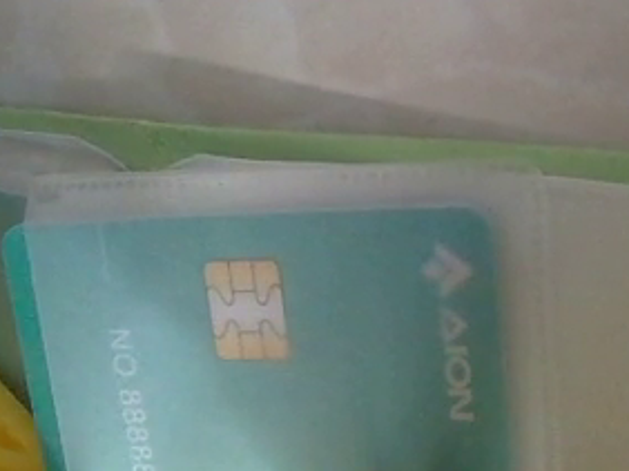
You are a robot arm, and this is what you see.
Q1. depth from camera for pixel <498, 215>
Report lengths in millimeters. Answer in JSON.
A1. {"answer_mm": 81}

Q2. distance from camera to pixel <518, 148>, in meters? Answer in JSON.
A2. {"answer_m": 0.081}

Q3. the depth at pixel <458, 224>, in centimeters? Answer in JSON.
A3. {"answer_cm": 8.2}

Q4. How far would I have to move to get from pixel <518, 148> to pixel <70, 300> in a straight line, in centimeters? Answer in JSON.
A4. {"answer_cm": 5.1}

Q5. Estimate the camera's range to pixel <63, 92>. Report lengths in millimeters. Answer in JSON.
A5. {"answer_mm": 118}

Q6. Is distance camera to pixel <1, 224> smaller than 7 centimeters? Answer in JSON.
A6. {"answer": false}

